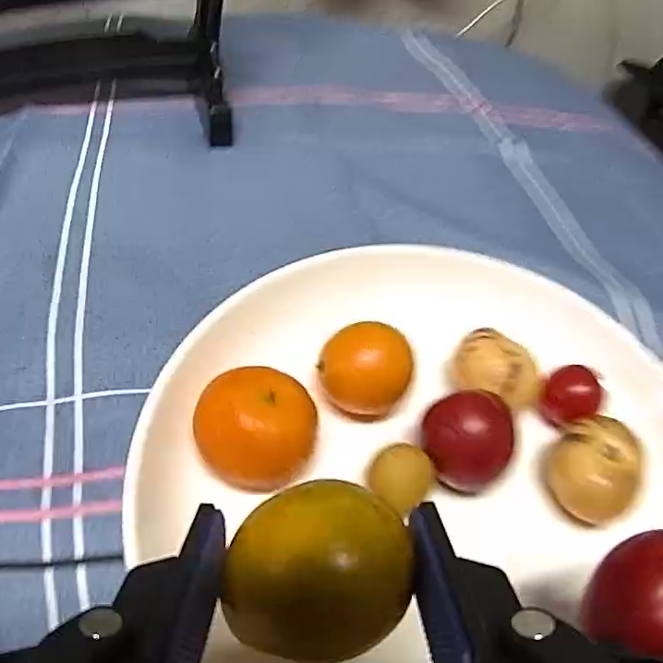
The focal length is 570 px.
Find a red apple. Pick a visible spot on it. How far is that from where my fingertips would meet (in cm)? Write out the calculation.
Where the fingertips would meet: pixel (312, 519), depth: about 13.1 cm
Red apple: pixel (470, 425), depth: about 20.1 cm
Forward = object depth - fingertip depth = 20.1 - 13.1 = 7.0 cm
Right of the fingertips: about 5.7 cm
Down from the fingertips: about -1.5 cm
Straight-line distance = sqrt(forward^2 + right^2 + down^2) = sqrt(7.0^2 + 5.7^2 + (-1.5)^2) = 9.2 cm
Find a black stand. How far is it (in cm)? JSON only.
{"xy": [141, 54], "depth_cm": 36.0}
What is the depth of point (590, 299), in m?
0.304
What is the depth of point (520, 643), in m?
0.072
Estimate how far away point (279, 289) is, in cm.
23.8
